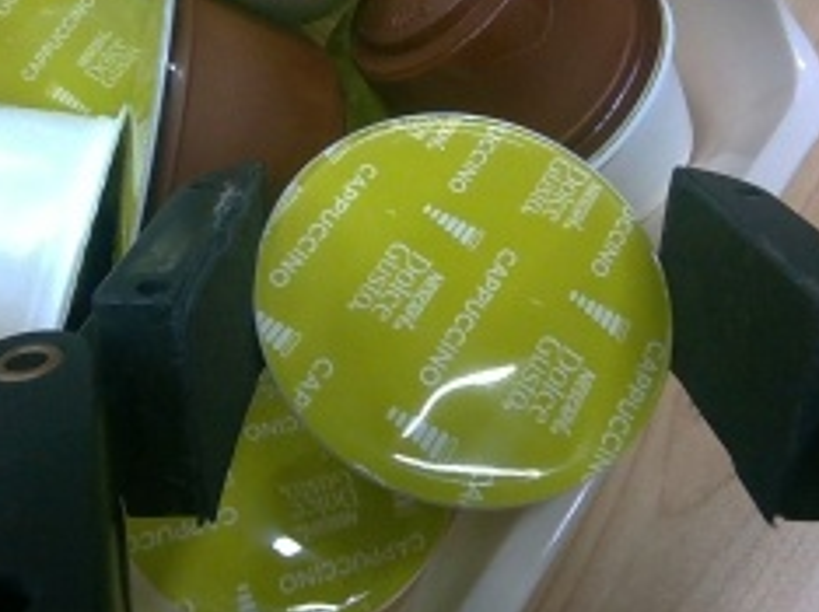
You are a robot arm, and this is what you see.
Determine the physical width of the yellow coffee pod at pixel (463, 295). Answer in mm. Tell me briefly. Maybe 46 millimetres.
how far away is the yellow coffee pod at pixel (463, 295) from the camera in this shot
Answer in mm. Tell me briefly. That's 84 millimetres.
